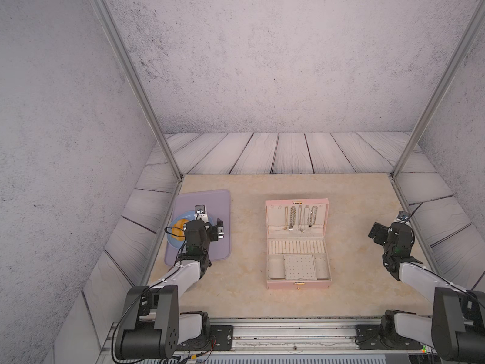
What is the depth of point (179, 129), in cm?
106.2
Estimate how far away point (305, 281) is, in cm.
79.7
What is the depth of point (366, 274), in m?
0.891
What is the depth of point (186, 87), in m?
0.918
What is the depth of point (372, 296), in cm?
83.3
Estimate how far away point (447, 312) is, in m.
0.430
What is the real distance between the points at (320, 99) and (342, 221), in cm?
54.7
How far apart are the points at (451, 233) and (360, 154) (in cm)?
51.7
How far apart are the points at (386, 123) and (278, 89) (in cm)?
51.6
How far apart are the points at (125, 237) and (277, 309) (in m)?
0.606
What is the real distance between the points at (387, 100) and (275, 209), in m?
0.659
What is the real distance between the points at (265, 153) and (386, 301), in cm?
81.0
